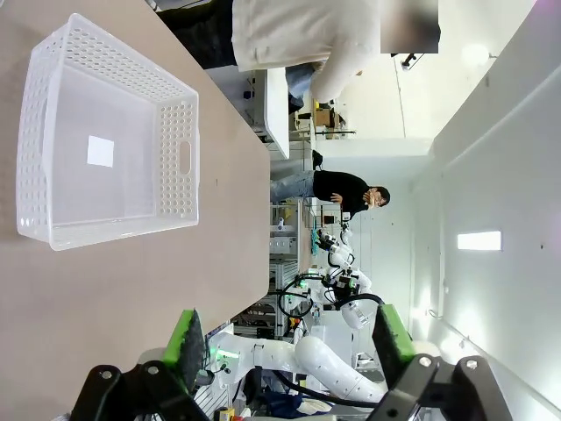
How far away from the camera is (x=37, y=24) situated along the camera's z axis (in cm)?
22.0

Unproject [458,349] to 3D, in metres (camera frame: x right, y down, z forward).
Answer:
(1.788, 1.345, 2.637)

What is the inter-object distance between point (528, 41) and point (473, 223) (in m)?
1.782

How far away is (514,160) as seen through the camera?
1.961m

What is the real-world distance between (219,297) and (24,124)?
0.612 metres

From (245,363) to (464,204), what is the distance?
112.61 inches

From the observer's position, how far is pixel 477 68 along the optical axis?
2.670 meters

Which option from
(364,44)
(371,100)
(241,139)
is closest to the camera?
(364,44)

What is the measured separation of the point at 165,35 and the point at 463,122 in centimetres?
333.5

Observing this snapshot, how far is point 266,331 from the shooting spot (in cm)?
246.9

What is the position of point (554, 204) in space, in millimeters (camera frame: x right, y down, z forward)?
(1716, -65, 1456)

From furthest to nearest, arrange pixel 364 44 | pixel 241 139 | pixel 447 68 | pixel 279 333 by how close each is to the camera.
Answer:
pixel 447 68
pixel 279 333
pixel 241 139
pixel 364 44

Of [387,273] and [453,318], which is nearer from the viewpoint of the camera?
[453,318]

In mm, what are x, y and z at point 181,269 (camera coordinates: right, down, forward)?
(-186, 103, 576)

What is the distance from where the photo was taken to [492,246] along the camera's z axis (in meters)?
2.288

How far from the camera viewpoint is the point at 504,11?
6.219 ft

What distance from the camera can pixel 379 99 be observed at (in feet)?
12.178

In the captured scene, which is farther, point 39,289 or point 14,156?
point 39,289

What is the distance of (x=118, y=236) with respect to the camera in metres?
0.294

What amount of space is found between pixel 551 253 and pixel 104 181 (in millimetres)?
2230

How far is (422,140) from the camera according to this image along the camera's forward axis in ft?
13.396

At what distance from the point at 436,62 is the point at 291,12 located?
2.953 meters

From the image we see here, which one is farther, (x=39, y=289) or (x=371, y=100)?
(x=371, y=100)
